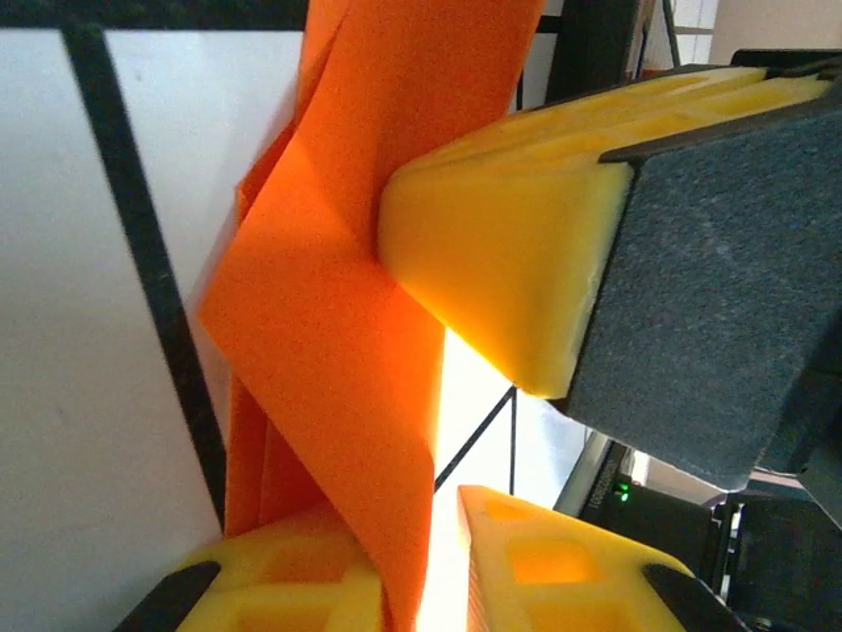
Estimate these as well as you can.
Input: What two moves in the plane perpendicular to the gripper's axis would put the TCP in line with the orange strip at (337,354)? (Unit: cm)
Output: 1.4 cm to the left, then 3.3 cm up
